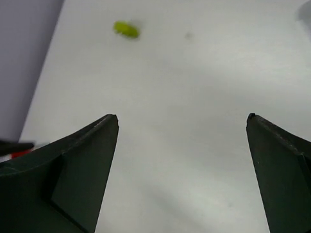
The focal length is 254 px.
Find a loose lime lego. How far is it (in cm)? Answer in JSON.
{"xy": [127, 29], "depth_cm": 50.4}
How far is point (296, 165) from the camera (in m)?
0.08
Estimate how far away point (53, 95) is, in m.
0.67
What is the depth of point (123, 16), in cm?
56.0
